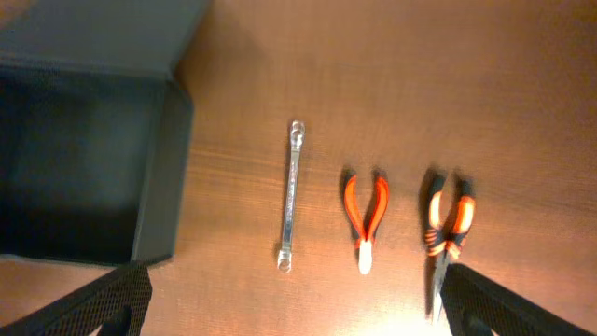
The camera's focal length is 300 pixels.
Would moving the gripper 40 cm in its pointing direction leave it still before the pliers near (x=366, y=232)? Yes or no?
no
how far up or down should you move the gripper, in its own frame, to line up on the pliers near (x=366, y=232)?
14.1 cm down
